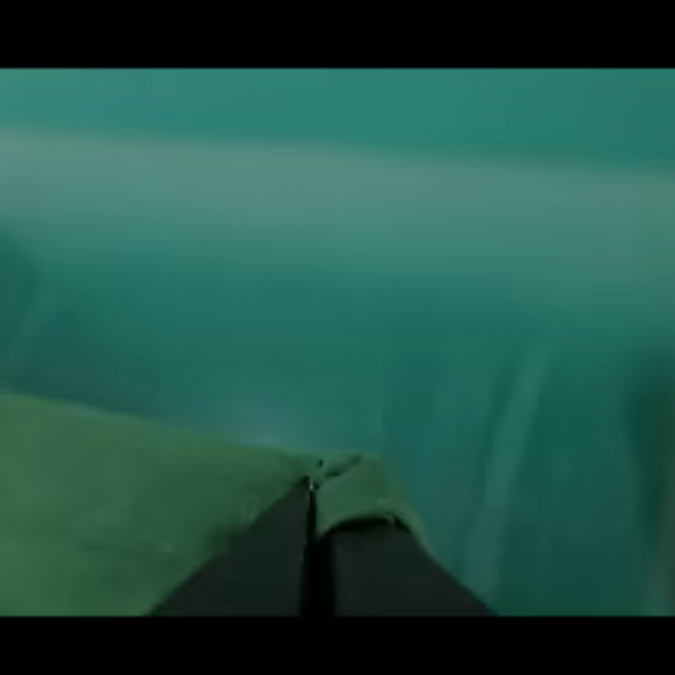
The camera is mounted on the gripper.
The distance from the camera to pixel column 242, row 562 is 11.9 cm.
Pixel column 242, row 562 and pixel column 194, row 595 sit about 1.3 cm from each other.
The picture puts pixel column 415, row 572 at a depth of 11.6 cm.
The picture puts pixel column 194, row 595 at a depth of 10.7 cm.
